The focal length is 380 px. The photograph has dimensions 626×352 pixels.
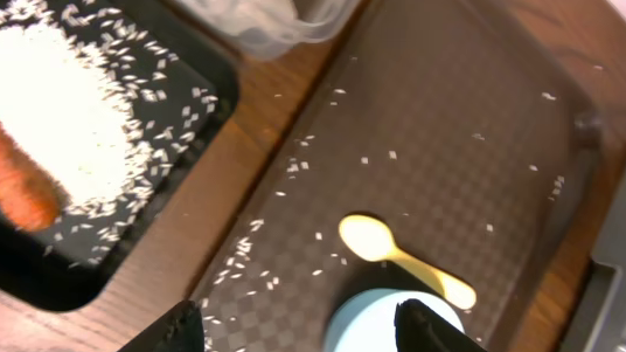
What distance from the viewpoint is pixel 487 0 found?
366mm

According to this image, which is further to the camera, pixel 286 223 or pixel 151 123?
pixel 286 223

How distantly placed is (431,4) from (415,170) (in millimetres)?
151

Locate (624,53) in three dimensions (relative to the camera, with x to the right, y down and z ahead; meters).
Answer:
(0.358, -0.141, 0.453)

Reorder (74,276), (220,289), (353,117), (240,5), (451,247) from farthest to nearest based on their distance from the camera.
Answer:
(451,247) > (353,117) > (220,289) > (74,276) > (240,5)

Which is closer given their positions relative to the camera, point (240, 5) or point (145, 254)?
point (240, 5)

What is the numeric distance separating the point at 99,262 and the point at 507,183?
36.9cm

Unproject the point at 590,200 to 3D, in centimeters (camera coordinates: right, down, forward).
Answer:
(31.2, 2.8, 43.7)

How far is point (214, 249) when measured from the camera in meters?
0.283

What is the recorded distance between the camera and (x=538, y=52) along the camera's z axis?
1.283 feet

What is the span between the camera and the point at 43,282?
23.1cm

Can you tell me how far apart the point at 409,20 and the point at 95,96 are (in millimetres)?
263

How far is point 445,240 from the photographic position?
0.359 metres

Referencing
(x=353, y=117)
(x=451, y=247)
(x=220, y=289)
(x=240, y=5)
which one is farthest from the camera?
(x=451, y=247)

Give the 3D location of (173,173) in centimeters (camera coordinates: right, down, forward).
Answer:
(-10.1, -0.2, 26.9)

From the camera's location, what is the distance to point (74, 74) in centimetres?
24.3

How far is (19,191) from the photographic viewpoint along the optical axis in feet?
0.697

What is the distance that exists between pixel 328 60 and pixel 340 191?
10.8 centimetres

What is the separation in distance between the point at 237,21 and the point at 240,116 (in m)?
0.071

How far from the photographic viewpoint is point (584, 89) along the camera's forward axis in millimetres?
430

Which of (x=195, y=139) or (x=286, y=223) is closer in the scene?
(x=195, y=139)

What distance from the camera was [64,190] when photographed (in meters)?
0.241

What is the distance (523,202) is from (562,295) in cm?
12.3
